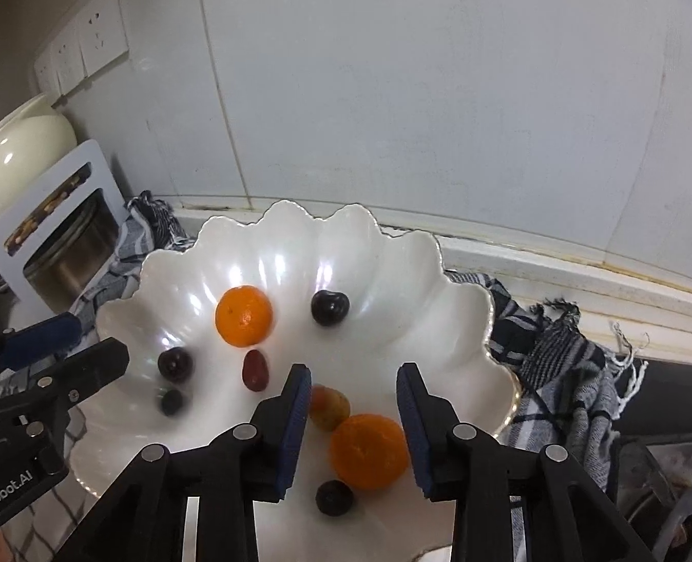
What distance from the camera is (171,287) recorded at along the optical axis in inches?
9.19

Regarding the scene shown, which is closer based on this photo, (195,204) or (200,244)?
(200,244)

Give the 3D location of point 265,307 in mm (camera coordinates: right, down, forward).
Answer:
(-59, 19, 226)

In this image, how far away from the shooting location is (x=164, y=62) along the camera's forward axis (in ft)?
0.654

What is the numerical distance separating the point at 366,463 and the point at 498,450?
95 mm

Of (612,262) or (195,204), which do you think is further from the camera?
(195,204)

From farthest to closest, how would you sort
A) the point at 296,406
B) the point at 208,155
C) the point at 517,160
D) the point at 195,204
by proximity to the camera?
1. the point at 195,204
2. the point at 208,155
3. the point at 517,160
4. the point at 296,406

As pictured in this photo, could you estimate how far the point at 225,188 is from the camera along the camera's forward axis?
0.295 metres

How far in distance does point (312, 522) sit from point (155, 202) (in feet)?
1.182

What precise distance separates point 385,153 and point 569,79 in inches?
5.74

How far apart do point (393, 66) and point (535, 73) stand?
0.303ft

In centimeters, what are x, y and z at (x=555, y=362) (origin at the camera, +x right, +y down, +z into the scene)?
(14.0, 5.4, 17.4)

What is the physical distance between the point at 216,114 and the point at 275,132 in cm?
6.0

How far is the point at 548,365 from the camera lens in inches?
6.92

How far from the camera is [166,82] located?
0.705 feet

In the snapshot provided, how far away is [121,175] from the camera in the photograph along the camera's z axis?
1.067 feet

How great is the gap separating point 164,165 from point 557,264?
40.5 cm

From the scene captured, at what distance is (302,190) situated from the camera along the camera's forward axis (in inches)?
10.67

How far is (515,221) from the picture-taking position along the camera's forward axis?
8.83 inches

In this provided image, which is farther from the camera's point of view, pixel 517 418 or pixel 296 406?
pixel 517 418

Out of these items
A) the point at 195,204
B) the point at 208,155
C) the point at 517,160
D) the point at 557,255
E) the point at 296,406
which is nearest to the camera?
the point at 296,406

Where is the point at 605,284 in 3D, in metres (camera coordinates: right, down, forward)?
(0.229, 0.002, 0.211)

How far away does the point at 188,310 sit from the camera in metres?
0.240
